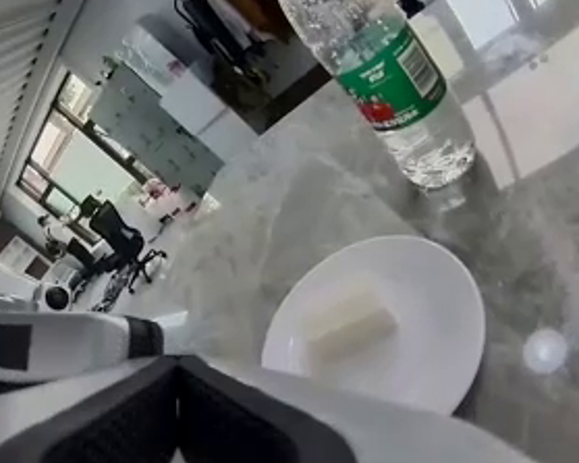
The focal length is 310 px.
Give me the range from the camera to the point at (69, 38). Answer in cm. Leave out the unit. 263.1
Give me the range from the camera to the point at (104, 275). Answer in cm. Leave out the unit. 379.5
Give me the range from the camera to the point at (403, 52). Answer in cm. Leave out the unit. 18.6
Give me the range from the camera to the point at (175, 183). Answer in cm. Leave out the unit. 352.4
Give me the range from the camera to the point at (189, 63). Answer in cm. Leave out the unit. 263.0
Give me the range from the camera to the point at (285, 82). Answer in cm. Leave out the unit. 289.9
